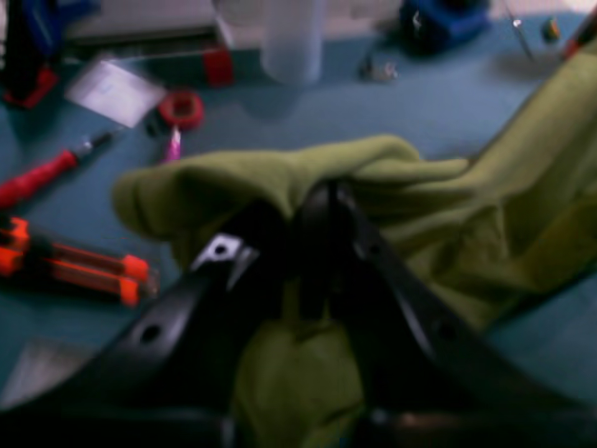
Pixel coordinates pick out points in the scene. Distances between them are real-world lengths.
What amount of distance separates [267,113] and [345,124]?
0.096 meters

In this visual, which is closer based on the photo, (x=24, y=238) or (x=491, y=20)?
(x=24, y=238)

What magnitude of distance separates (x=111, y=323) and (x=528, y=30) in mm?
742

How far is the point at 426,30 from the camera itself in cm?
49.1

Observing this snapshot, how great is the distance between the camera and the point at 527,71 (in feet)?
1.670

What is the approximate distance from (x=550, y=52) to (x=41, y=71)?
731 mm

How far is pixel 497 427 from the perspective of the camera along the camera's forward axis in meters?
0.040

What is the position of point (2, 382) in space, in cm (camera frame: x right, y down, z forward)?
(-22.2, 12.0, 25.4)

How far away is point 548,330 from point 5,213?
52.7cm

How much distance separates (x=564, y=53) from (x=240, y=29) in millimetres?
518

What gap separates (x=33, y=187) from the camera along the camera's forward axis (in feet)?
1.072

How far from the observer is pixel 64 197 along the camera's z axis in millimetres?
333

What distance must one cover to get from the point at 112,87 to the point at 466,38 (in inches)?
19.97

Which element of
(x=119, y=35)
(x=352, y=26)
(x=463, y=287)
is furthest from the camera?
(x=352, y=26)

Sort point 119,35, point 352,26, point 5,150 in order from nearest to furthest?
point 5,150, point 119,35, point 352,26

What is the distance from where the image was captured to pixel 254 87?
0.428m

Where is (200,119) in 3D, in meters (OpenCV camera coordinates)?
(-0.112, -0.120, 0.392)

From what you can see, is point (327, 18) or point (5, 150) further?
point (327, 18)

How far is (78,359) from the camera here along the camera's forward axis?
266 millimetres

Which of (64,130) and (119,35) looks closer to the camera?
(64,130)

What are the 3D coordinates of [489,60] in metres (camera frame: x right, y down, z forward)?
(0.296, -0.253, 0.514)

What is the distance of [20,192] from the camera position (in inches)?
12.58

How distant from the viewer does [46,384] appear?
0.840ft
